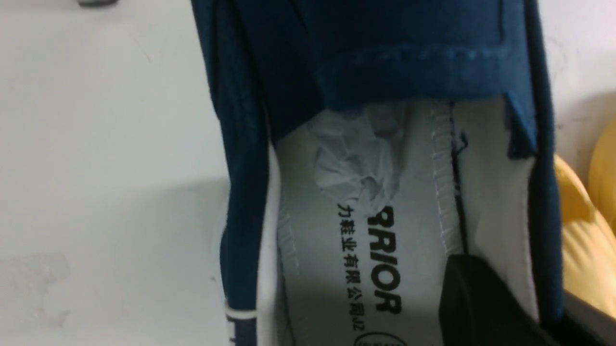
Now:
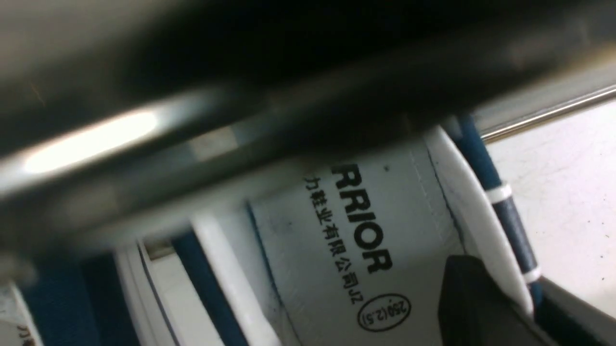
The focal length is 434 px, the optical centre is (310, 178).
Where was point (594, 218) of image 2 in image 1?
out of view
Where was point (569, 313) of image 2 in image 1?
on the gripper
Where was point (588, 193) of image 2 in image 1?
out of view
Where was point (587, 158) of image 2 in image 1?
out of view
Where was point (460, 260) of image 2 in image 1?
on the gripper
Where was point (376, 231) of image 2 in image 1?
moved
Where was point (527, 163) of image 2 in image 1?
out of view
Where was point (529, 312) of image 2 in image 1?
on the gripper
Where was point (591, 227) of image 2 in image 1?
out of view
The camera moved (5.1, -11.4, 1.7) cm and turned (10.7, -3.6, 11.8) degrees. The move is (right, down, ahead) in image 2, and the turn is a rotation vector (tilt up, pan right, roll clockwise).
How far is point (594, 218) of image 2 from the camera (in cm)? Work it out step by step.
Same point in image 1: out of view, so can't triangulate
Depth ≈ 23.0 cm
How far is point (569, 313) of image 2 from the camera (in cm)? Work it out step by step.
Same point in image 1: it moves with the camera, so can't triangulate
Depth ≈ 8.6 cm
